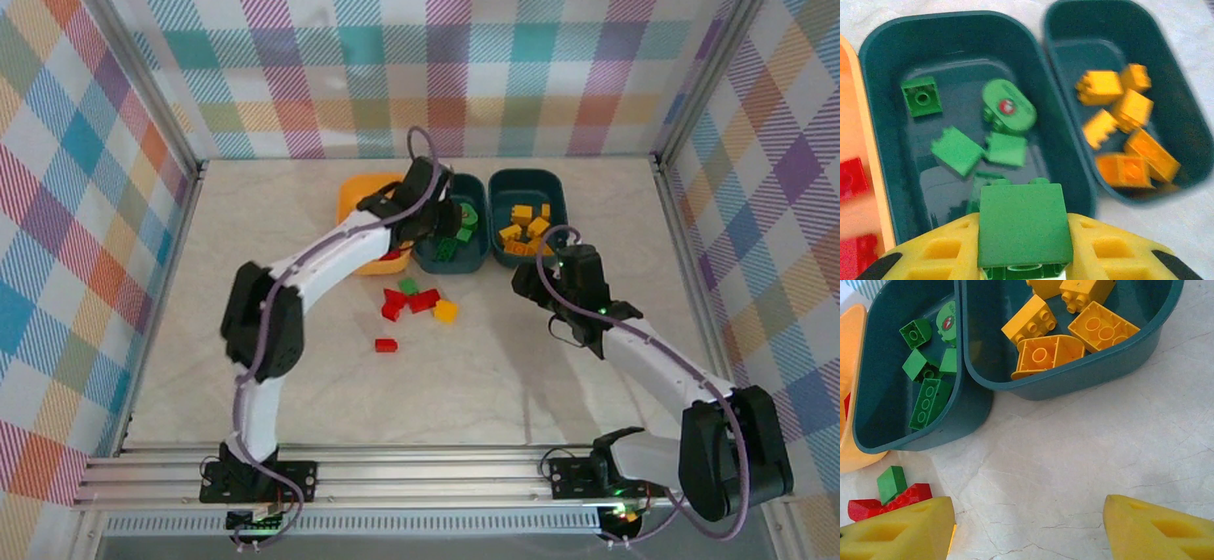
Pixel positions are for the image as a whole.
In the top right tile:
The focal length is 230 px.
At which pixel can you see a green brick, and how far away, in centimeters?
(1022, 224), 7.8 centimeters

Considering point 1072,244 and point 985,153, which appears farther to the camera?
point 985,153

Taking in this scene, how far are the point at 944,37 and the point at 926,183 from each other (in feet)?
0.497

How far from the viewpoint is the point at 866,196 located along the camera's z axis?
21.0 cm

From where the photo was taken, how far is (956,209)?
0.228m

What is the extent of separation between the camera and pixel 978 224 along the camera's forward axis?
8.0 centimetres

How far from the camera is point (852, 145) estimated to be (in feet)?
0.724

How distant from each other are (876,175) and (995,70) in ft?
0.589

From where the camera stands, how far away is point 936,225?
0.717 feet

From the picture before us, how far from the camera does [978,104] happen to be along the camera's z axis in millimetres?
266

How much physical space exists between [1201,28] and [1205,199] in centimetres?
31.9

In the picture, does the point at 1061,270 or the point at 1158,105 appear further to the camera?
the point at 1158,105

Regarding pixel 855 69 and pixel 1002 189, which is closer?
pixel 1002 189

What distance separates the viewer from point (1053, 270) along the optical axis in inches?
3.25

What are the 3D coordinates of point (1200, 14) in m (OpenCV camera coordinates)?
(0.336, -0.240, 0.432)

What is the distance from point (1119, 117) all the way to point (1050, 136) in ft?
0.324

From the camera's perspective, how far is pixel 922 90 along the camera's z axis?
0.233m

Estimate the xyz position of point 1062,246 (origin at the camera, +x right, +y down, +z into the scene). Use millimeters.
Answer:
(12, 33, 71)
